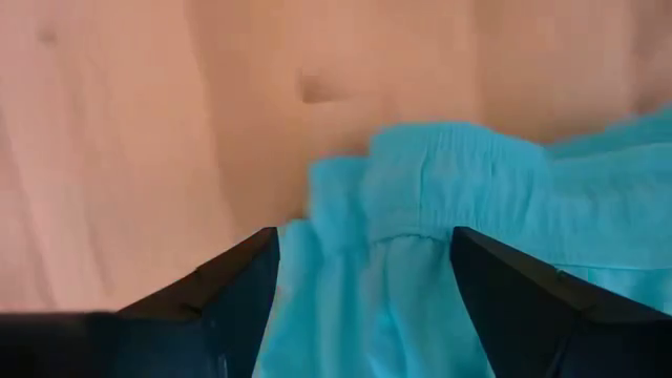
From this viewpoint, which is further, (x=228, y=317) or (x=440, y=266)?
(x=440, y=266)

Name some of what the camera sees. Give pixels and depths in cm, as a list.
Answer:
- hem [407,202]: 12.3 cm

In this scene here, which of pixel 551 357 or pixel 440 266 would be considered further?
pixel 440 266

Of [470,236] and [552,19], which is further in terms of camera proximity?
[552,19]

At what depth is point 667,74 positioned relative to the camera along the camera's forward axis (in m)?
0.202

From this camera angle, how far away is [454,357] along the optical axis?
10.8cm

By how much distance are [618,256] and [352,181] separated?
106 millimetres

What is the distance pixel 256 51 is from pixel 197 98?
0.126 ft

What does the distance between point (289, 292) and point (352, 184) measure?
0.190 ft

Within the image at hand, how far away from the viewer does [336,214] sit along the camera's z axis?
0.512 feet

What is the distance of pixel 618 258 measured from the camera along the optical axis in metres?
0.123

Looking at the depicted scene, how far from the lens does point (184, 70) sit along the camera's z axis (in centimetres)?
17.1

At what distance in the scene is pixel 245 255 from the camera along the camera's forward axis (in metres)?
0.081

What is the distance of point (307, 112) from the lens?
0.595 ft

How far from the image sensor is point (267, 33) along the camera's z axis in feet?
0.568

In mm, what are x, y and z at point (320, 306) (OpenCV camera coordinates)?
(-6, 52, 152)

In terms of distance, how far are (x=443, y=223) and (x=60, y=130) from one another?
187 millimetres

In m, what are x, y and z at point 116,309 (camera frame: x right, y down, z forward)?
(-0.119, 0.066, 0.184)
